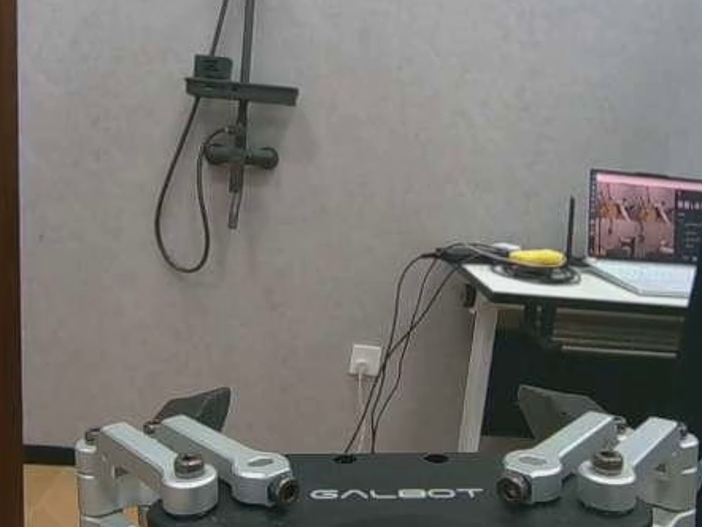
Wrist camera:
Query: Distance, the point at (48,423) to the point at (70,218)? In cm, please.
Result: I'd say 61 centimeters.
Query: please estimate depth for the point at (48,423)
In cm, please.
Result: Its depth is about 181 centimeters.
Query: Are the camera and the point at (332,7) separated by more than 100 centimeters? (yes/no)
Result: yes
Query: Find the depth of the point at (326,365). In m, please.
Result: Approximately 1.83 meters.
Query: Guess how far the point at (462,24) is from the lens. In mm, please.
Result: Approximately 1667 millimeters.
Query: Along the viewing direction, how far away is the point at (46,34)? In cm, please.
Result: Looks like 160 centimeters.
